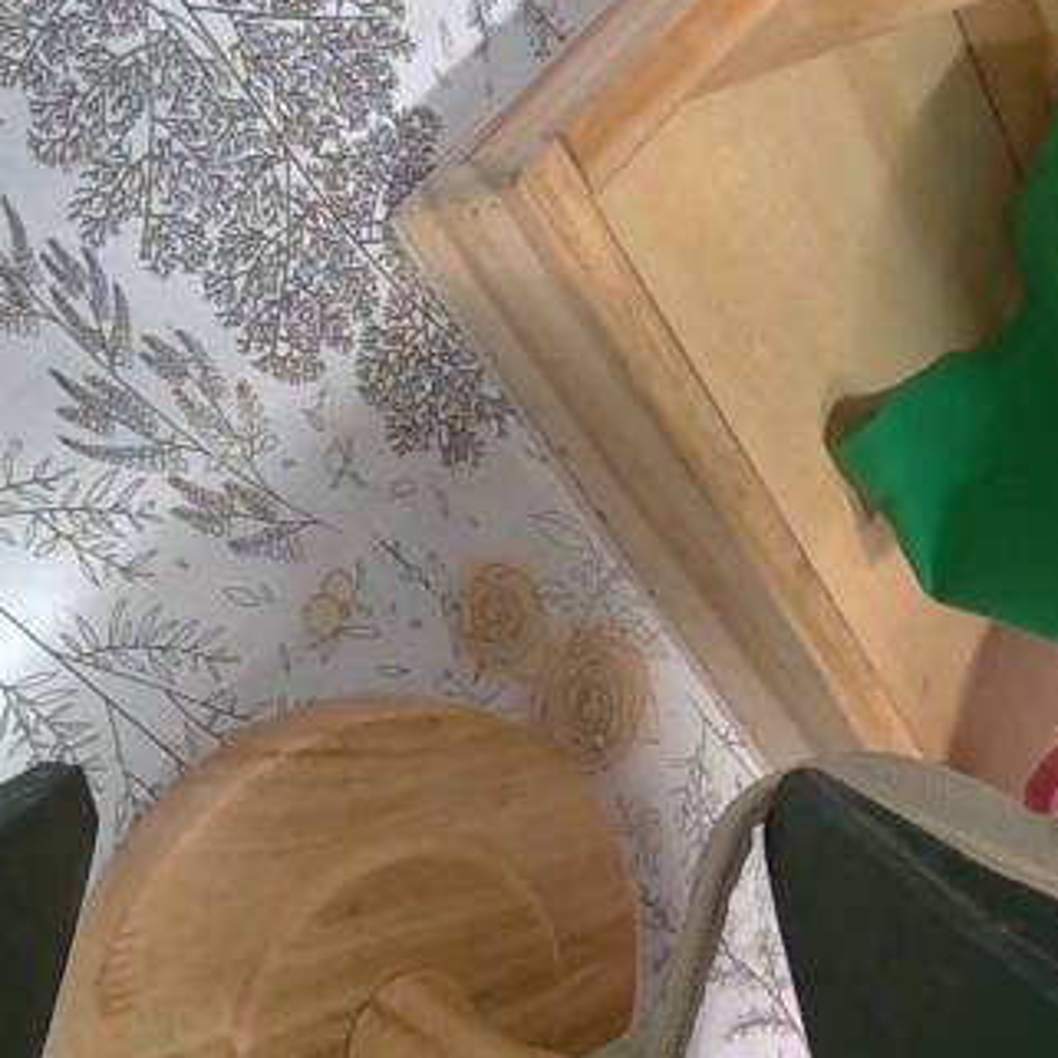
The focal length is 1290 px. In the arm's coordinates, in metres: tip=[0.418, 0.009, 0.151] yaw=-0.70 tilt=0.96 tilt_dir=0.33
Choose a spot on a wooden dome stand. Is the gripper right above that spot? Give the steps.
Wooden dome stand: at (357, 937)
Spot straight below the gripper: (27, 666)
Error right in the image ≈ 0.061 m
Error up in the image ≈ -0.062 m
Image right, in the arm's axes = (cos(yaw), sin(yaw)) = (cos(-0.70), sin(-0.70)) = (0.765, -0.644)
Image up, in the arm's axes = (-sin(yaw), cos(yaw)) = (0.644, 0.765)
Move = error right × image right + error up × image up = 0.061 × (0.765, -0.644) + (-0.062) × (0.644, 0.765) = (0.007, -0.087) m
Target = tip + move = (0.418, 0.009) + (0.007, -0.087) = (0.425, -0.078) m
Length of the move = √(0.007² + (-0.087)²) = 0.087 m
Lined up (within 0.02 m)? 0.087 ≥ 0.02, so no
